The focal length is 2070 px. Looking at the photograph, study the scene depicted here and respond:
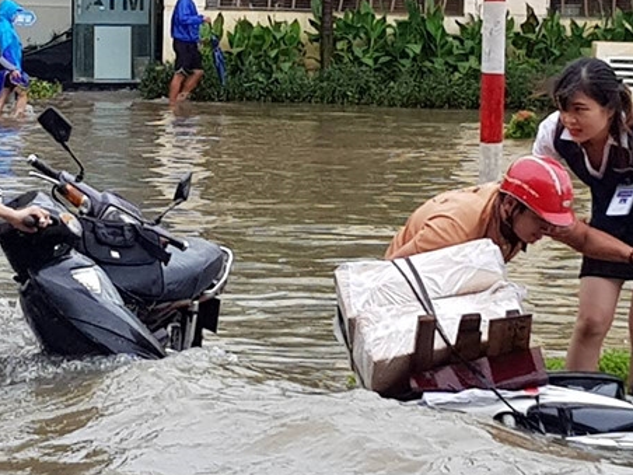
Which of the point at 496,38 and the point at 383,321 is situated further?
the point at 496,38

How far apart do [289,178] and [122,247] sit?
8.37 metres

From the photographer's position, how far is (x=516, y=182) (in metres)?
6.92

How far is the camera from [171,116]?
23087 millimetres

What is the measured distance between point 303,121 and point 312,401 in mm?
15806

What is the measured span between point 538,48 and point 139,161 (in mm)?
10697

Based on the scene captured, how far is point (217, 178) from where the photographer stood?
1606cm

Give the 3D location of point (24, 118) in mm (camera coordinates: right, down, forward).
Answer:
(-3118, -1271, 22064)

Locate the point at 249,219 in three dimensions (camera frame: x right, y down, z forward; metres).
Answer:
(-0.43, -0.12, 13.43)

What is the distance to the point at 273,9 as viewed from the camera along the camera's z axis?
92.0 ft

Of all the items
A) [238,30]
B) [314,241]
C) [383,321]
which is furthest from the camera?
[238,30]

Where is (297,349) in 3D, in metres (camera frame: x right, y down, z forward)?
(-0.08, 0.48, 8.94)

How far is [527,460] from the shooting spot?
21.2 feet

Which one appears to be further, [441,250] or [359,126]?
[359,126]

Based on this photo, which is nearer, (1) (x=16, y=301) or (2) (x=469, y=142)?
(1) (x=16, y=301)

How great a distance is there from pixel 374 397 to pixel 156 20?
22292 mm

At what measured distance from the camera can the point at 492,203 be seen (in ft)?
23.2

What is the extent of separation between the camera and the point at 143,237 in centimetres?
793

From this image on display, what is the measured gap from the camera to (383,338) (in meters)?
6.85

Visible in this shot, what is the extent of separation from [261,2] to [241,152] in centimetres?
978

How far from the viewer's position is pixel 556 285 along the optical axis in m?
11.1

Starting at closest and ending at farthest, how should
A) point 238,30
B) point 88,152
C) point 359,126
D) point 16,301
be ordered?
point 16,301
point 88,152
point 359,126
point 238,30

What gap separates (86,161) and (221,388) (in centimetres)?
981
